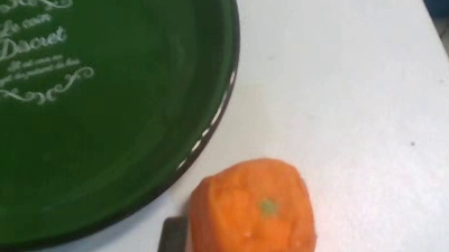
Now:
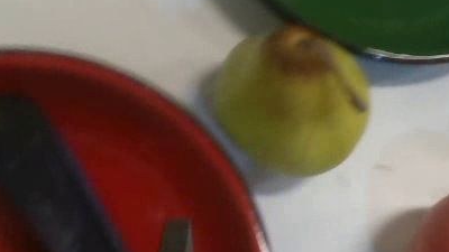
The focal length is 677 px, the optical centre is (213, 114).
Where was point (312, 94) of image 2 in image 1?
out of view
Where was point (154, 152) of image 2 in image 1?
out of view
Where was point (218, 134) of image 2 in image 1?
out of view
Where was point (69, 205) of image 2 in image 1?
out of view
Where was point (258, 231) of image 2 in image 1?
out of view
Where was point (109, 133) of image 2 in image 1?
out of view
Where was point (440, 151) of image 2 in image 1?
out of view
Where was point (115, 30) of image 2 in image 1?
out of view
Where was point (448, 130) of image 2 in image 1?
out of view
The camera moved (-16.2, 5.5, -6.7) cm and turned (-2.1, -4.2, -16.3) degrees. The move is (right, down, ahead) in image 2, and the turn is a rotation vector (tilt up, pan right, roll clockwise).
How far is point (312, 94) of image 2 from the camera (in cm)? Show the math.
Match in image 1: out of view, so can't triangulate
Estimated depth ≈ 30.0 cm
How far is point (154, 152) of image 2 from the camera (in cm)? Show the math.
Match in image 1: out of view, so can't triangulate
Estimated depth ≈ 34.9 cm
